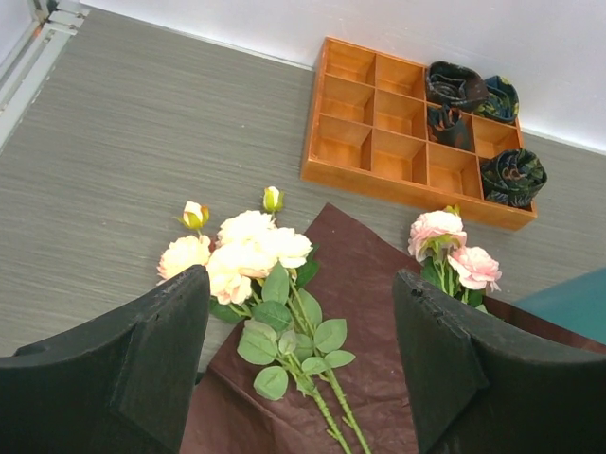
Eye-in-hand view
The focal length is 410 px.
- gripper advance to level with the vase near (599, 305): 10.6cm
